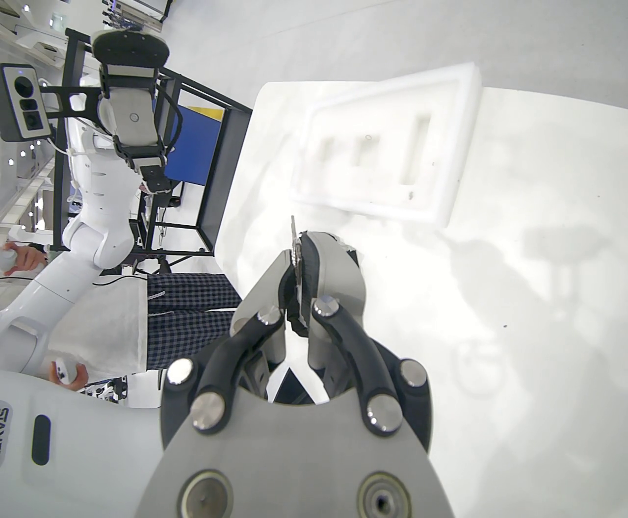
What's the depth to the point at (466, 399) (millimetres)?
291 millimetres
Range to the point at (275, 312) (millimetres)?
87 millimetres
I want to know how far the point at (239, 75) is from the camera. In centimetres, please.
186.7 centimetres
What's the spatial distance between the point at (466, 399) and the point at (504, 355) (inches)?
3.1 inches
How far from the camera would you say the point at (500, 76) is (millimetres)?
720 millimetres
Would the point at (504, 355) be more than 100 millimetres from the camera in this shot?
yes
